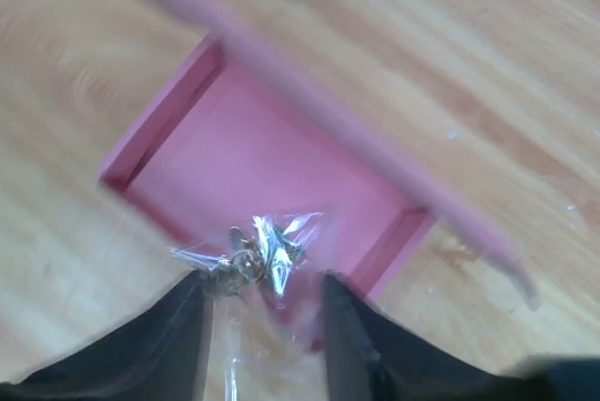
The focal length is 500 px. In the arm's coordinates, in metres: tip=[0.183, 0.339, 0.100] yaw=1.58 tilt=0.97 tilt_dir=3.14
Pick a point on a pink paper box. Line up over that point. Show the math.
Pink paper box: pixel (240, 148)
Spot straight below the gripper: (251, 282)
Error right in the image ≈ -0.005 m
Error up in the image ≈ 0.064 m
Image right, in the arm's axes = (cos(yaw), sin(yaw)) = (cos(1.58), sin(1.58)) = (-0.009, 1.000)
Image up, in the arm's axes = (-sin(yaw), cos(yaw)) = (-1.000, -0.009)
Move = error right × image right + error up × image up = -0.005 × (-0.009, 1.000) + 0.064 × (-1.000, -0.009) = (-0.064, -0.006) m
New position = tip + move = (0.183, 0.339) + (-0.064, -0.006) = (0.119, 0.333) m
Length of the move = √((-0.064)² + (-0.006)²) = 0.064 m
Lined up before moving (within 0.02 m)? 0.064 ≥ 0.02, so no
